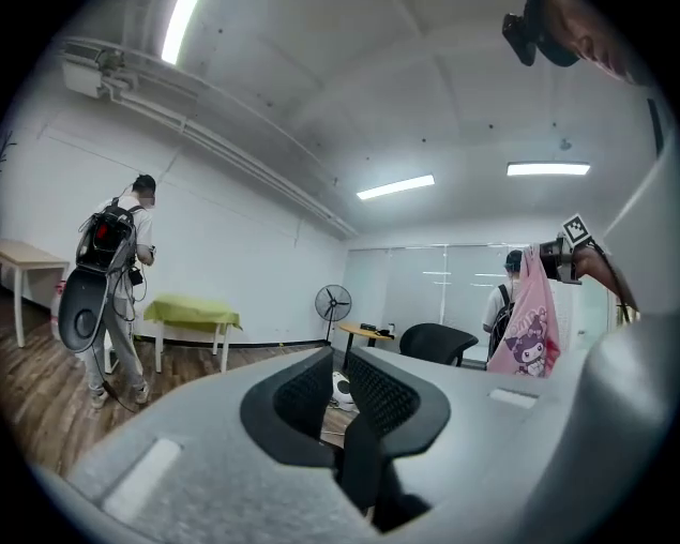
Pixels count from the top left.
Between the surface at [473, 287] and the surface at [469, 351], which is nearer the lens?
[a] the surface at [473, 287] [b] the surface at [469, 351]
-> b
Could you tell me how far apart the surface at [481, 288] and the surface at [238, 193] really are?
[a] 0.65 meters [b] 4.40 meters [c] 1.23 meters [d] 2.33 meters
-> b
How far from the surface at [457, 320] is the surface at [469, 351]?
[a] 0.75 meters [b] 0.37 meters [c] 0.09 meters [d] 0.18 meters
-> a
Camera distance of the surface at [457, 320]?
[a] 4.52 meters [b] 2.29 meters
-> b
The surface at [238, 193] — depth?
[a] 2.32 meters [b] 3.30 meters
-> a
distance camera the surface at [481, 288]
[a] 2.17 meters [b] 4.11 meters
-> a
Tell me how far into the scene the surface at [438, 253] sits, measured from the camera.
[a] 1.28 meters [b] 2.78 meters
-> b
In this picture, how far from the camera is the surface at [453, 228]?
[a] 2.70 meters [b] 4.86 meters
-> a
